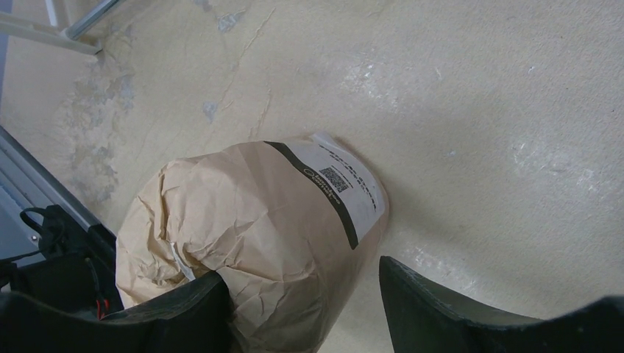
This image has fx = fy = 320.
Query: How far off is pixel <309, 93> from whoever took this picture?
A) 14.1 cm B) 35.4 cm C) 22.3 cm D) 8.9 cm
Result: C
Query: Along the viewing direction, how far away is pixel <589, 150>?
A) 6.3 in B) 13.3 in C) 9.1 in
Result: A
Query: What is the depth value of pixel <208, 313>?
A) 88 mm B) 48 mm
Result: A
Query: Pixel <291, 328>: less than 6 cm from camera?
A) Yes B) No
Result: B
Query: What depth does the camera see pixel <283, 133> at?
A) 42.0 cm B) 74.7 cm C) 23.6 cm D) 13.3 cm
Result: C
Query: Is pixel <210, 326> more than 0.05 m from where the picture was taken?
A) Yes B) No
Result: A
